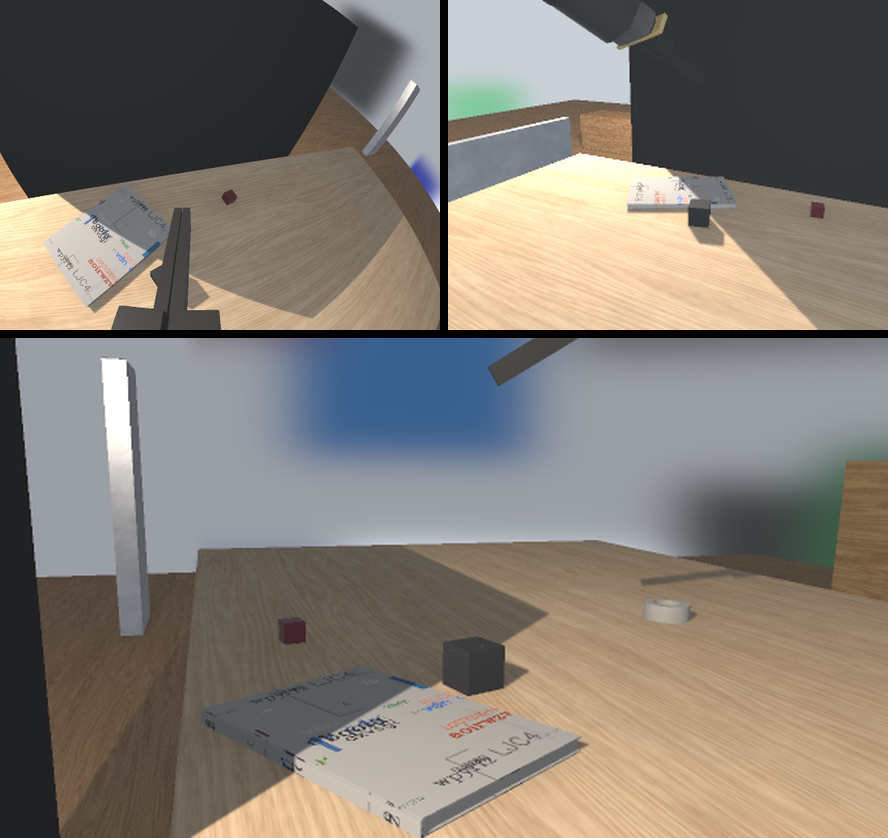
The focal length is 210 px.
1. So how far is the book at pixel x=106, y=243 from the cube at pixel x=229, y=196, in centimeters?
~25.9 centimeters
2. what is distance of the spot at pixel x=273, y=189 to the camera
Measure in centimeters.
~51.7 centimeters
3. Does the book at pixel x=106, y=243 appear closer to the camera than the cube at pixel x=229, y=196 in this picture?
yes
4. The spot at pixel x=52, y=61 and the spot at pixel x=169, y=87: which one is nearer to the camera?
the spot at pixel x=52, y=61
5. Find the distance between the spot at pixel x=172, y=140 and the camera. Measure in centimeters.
~78.0 centimeters
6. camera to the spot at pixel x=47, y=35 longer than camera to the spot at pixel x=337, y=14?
no
